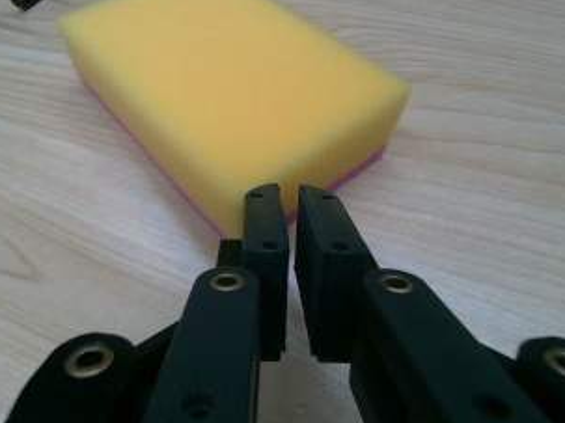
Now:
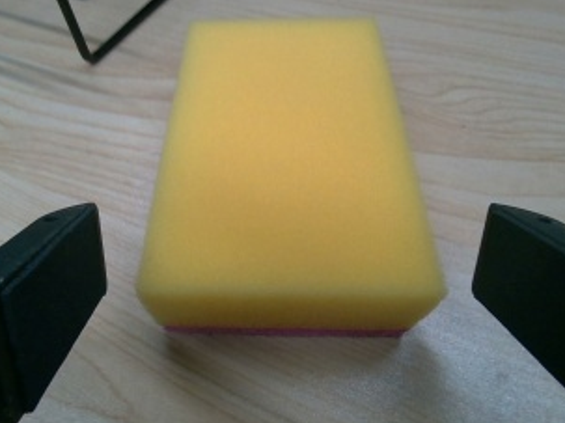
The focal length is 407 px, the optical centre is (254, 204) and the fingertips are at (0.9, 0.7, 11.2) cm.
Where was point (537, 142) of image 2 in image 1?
[408, 68]
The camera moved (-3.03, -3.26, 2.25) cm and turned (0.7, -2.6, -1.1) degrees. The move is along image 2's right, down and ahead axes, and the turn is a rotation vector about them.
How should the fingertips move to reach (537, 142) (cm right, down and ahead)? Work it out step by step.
Match in image 1: (408, 68)
Lens distortion: small
With the camera's turn undone = (408, 68) rotated by (-0.7, 2.6, 1.1) degrees = (431, 74)
Disparity in x = 431 - 537 = -106 px
Pixels from centre = 431 - 254 = 177 px
Depth = (focal length * move right - pixels from centre * move ahead) / disparity = (407 * (-3.03) - 177 * 2.25) / (-106) = (-1233.21 - 398.25) / (-106) = -1631.46 / (-106) = 15.4 cm
Right of the camera = (x - centre x) * depth / focal length = (537 - 254) * 15.4 / 407 = 10.7 cm
Down from the camera = (y - centre y) * depth / focal length = (142 - 204) * 15.4 / 407 = -2.3 cm
From the fingertips = (right, down, depth) - fingertips = (10.7, -2.3, 15.4) - (0.9, 0.7, 11.2) = (9.8, -3.0, 4.2) cm
If I closed now, would that point be between the fingertips? no
